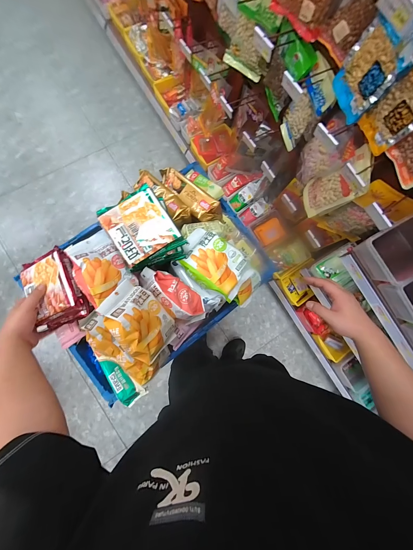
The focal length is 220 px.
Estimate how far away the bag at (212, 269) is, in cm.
50.1
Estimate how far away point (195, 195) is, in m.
0.532
